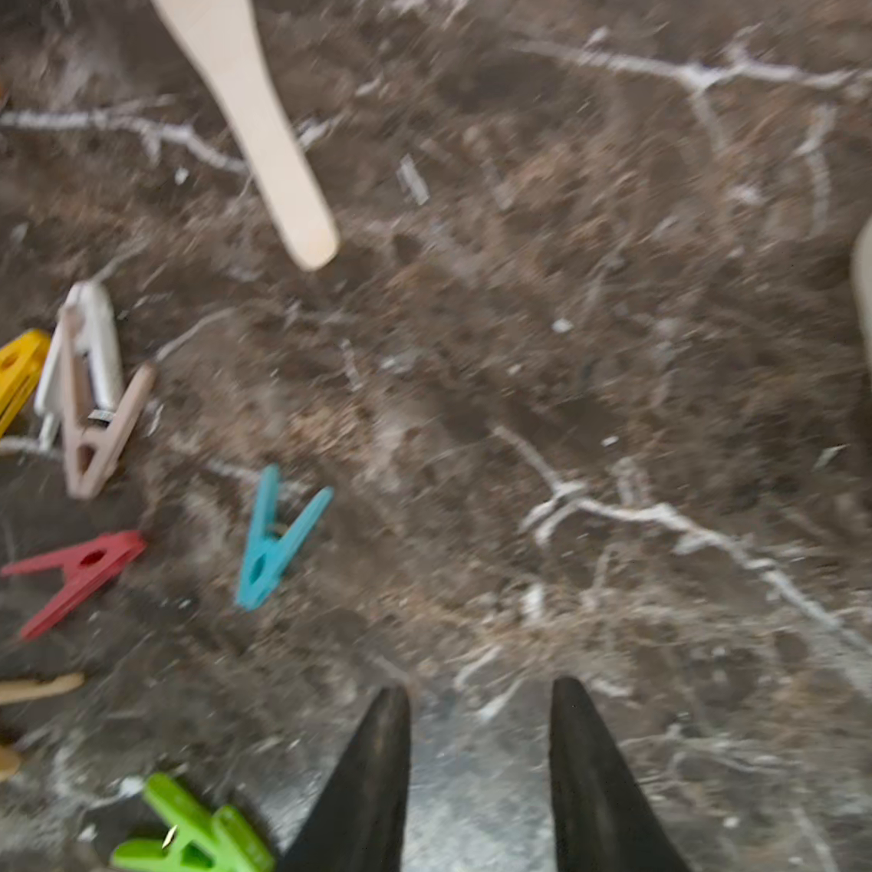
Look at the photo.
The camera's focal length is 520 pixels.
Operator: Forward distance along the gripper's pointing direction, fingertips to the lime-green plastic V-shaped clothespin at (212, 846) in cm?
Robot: 4.8 cm
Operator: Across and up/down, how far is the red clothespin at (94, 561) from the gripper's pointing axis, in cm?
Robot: 16.9 cm left, 6.6 cm down
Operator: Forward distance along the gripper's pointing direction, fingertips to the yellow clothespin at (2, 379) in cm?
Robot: 15.2 cm
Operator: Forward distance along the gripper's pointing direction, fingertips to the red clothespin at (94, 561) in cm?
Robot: 11.2 cm
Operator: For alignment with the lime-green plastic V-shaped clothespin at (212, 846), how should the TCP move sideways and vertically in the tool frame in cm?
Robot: 10.6 cm left, 14.5 cm down
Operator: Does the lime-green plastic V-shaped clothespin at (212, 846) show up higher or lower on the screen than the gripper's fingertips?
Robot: lower
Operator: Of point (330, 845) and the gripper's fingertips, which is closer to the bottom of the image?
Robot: point (330, 845)
